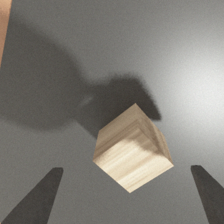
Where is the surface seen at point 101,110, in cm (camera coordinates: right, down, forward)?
(-0.8, -0.1, 17.9)

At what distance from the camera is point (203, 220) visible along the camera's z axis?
23.4cm

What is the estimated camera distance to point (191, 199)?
220 mm

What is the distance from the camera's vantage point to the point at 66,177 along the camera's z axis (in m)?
0.21

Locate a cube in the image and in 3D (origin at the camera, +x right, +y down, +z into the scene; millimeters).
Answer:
(132, 149), at (15, 27, 144)

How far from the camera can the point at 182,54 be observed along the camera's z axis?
15.5cm

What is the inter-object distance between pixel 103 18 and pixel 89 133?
95mm

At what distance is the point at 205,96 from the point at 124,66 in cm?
7.2

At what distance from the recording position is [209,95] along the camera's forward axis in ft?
0.55

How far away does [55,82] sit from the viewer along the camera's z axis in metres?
0.17

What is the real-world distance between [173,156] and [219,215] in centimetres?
9.6

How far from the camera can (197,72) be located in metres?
0.16

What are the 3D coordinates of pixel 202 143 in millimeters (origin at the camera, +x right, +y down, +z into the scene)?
(85, 29, 188)

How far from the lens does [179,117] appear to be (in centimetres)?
17.8
